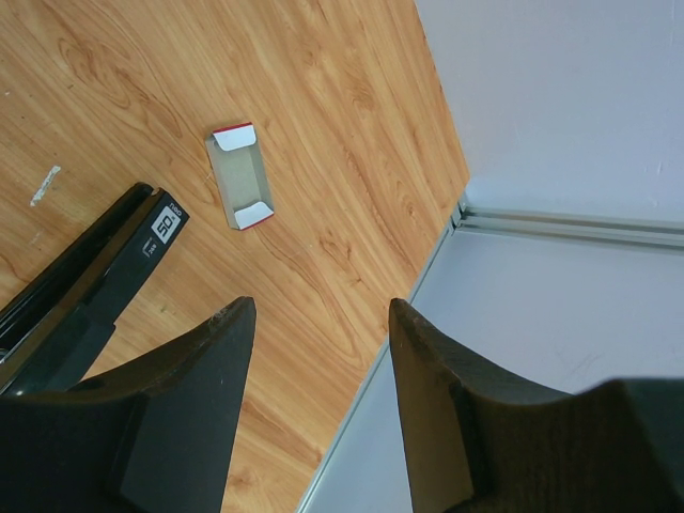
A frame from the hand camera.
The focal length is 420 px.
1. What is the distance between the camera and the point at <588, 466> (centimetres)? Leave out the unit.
3.9
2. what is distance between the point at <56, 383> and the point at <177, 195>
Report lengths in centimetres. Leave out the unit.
14.1
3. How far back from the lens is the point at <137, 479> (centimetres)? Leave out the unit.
6.5
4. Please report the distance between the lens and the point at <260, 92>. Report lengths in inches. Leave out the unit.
13.0
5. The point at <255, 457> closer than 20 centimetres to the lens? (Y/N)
N
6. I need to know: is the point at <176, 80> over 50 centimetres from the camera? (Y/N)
N
